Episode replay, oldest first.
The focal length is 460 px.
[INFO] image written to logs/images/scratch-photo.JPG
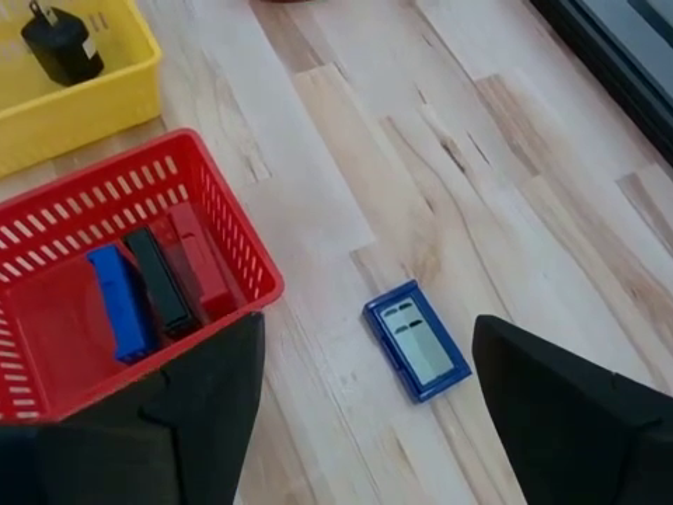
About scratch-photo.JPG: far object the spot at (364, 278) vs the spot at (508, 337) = spot at (364, 278)
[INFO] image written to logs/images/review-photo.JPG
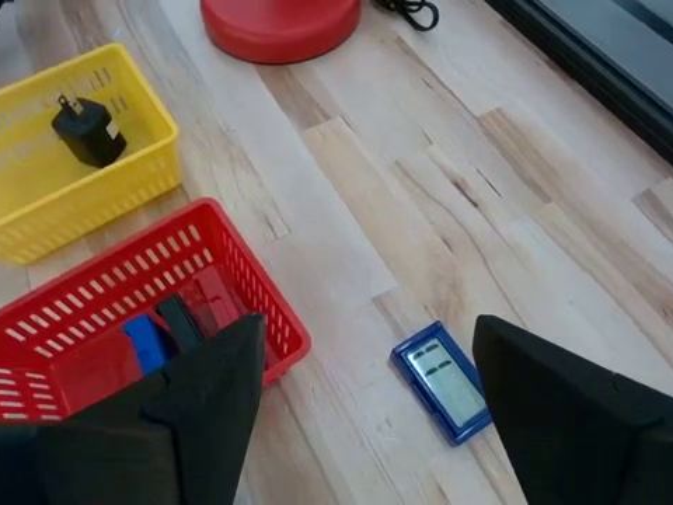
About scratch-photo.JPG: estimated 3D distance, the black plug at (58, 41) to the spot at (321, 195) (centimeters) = 19.8
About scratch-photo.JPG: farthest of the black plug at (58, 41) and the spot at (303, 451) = black plug at (58, 41)
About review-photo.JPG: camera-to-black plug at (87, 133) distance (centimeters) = 32.0
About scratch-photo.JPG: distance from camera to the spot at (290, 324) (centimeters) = 26.9
